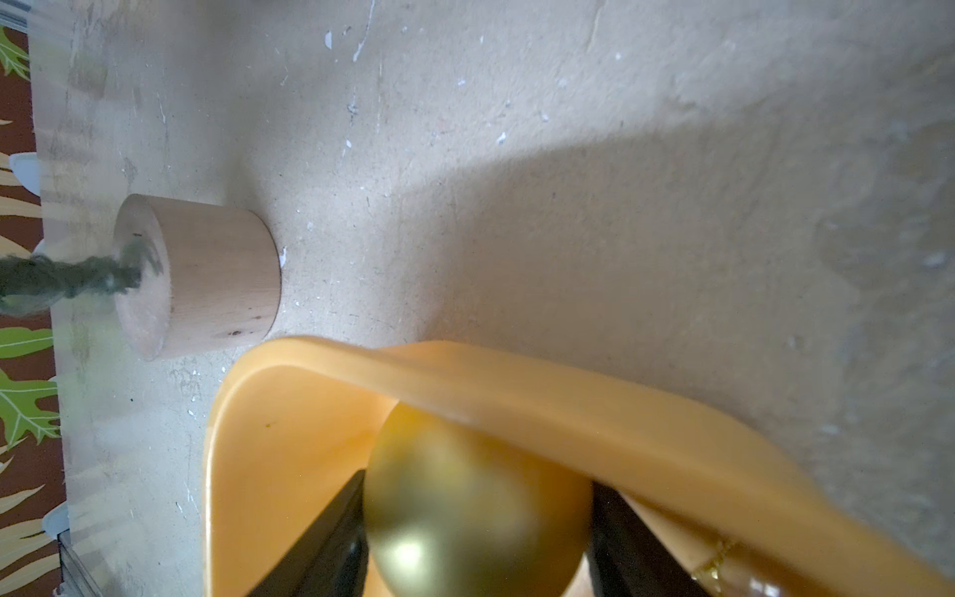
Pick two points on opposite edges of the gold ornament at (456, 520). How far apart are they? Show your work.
Actual span ~ 5.0 cm
Endpoints: (363, 486), (578, 566)
Span in pixels = sqrt((578 - 363)**2 + (566 - 486)**2) = 229 px
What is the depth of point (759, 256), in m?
0.08
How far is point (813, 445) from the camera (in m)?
0.08
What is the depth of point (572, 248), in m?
0.11
